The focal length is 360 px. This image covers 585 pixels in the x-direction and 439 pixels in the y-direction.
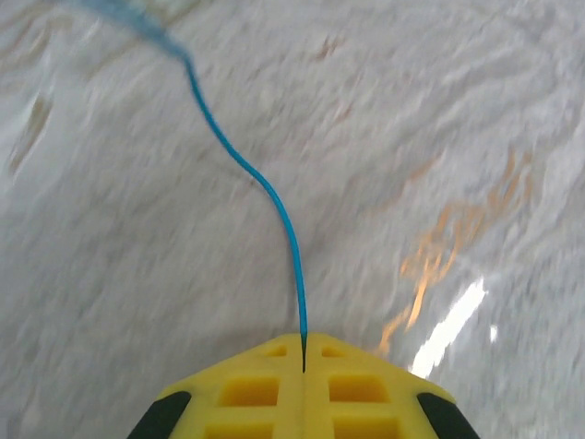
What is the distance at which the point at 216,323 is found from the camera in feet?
0.317

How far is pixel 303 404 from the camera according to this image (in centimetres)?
6.0

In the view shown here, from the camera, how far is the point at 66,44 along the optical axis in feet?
0.364

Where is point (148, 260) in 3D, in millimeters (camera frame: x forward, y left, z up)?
(100, 40, -11)

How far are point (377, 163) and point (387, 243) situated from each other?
2.3 cm

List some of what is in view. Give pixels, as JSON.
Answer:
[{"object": "blue cable", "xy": [279, 205]}]

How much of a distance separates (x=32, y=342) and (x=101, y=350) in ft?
0.061

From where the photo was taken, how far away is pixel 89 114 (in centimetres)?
10.7

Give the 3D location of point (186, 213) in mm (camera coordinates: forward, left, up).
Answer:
(102, 30, 2)

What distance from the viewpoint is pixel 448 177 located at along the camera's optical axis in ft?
0.337

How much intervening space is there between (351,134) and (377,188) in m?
0.018

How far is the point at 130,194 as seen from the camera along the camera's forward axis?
0.103 metres

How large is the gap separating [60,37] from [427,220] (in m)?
0.123

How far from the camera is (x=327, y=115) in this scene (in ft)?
0.350

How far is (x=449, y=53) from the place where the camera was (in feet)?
0.360
